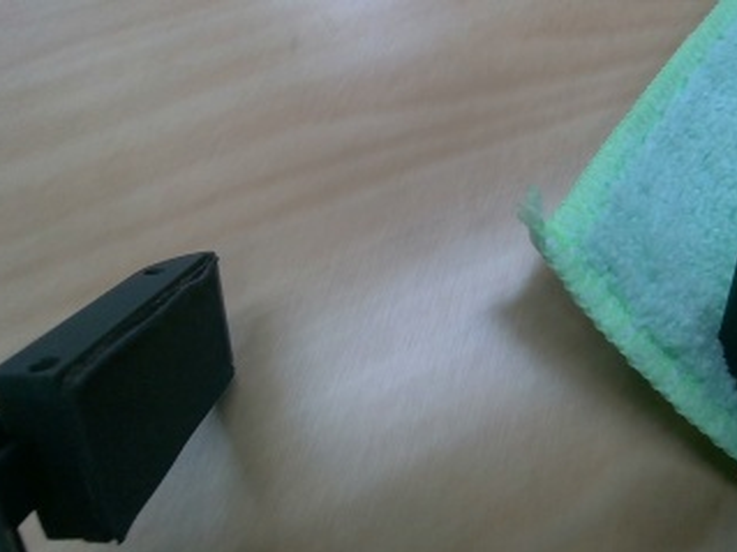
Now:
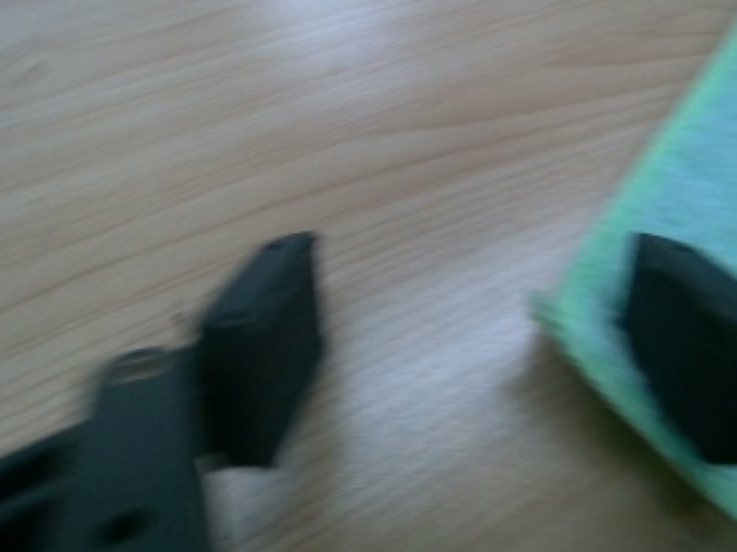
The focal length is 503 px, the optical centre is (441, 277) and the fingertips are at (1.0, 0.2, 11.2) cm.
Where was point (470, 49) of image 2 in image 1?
[441, 18]
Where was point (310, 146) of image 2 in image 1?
[261, 131]
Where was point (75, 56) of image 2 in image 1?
[15, 31]
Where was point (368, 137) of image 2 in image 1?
[323, 120]
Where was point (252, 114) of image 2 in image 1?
[202, 94]
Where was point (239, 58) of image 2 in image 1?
[192, 31]
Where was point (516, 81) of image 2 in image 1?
[489, 55]
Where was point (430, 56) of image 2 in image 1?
[397, 26]
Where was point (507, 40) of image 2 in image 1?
[483, 7]
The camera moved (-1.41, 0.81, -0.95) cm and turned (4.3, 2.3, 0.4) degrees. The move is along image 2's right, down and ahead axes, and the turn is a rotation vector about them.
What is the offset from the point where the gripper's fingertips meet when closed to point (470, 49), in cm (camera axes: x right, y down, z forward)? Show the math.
In image 1: (441, 18)
Lens distortion: small
With the camera's turn undone = (441, 18) rotated by (-4.3, -2.3, -0.4) degrees = (420, 64)
Shift in x = 420 - 470 = -50 px
Pixels from centre = 420 - 441 = -21 px
Depth = (focal length · move right - pixels from centre · move ahead) / shift = (503 · (-1.41) - (-21) · (-0.95)) / (-50) = (-709.23 - 19.95) / (-50) = -729.18 / (-50) = 14.6 cm
Right of the camera = (x - centre x) · depth / focal length = (470 - 441) · 14.6 / 503 = 0.8 cm
Down from the camera = (y - centre y) · depth / focal length = (49 - 277) · 14.6 / 503 = -6.6 cm
Offset = (right, down, depth) - fingertips = (0.8, -6.6, 14.6) - (1.0, 0.2, 11.2) = (-0.2, -6.8, 3.4) cm
Between the fingers? no
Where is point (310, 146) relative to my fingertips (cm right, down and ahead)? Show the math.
In image 1: (261, 131)
Lens distortion: small
With the camera's turn undone = (261, 131) rotated by (-4.3, -2.3, -0.4) degrees = (241, 171)
Shift in x = 241 - 310 = -69 px
Pixels from centre = 241 - 441 = -200 px
Depth = (focal length · move right - pixels from centre · move ahead) / shift = (503 · (-1.41) - (-200) · (-0.95)) / (-69) = (-709.23 - 190) / (-69) = -899.23 / (-69) = 13.0 cm
Right of the camera = (x - centre x) · depth / focal length = (310 - 441) · 13.0 / 503 = -3.4 cm
Down from the camera = (y - centre y) · depth / focal length = (146 - 277) · 13.0 / 503 = -3.4 cm
Offset = (right, down, depth) - fingertips = (-3.4, -3.4, 13.0) - (1.0, 0.2, 11.2) = (-4.4, -3.6, 1.8) cm
Between the fingers? no
